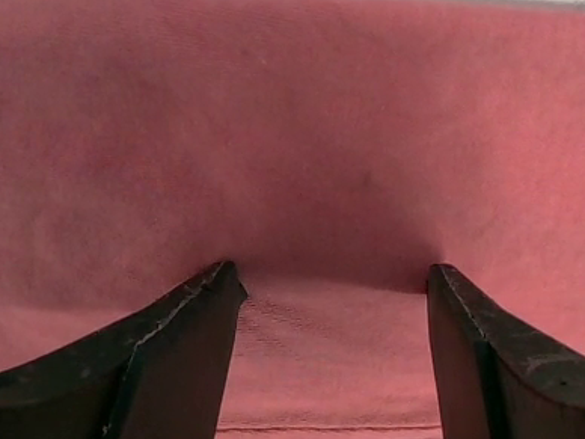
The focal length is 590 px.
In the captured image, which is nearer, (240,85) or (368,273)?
(240,85)

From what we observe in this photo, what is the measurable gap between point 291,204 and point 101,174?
45 millimetres

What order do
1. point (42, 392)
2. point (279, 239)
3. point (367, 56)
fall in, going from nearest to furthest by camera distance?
1. point (42, 392)
2. point (367, 56)
3. point (279, 239)

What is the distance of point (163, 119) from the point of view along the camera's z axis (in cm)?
13.7

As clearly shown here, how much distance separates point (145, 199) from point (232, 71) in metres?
0.040

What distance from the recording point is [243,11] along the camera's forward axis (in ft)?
0.401

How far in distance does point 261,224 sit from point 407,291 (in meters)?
0.043

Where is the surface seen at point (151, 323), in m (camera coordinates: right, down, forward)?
(-0.024, 0.018, 0.104)

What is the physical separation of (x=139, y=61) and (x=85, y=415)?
3.21 inches

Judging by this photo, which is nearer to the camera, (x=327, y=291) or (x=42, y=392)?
(x=42, y=392)

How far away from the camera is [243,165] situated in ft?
0.463

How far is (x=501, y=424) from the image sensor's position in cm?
7.2

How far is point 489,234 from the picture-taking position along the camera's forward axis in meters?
0.148

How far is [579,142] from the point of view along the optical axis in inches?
5.31

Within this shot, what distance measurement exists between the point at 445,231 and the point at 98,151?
0.282 ft

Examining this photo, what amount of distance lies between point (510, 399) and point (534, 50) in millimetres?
84

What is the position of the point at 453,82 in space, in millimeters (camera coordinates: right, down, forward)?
(36, -31, 129)

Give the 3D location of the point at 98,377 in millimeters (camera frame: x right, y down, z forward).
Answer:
(-25, 20, 78)

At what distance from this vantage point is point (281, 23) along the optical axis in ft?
0.406

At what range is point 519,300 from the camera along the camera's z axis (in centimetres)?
15.8

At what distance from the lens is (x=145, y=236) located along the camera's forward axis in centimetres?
15.2

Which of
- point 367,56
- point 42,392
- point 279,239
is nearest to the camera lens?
point 42,392

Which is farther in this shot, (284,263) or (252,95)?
(284,263)
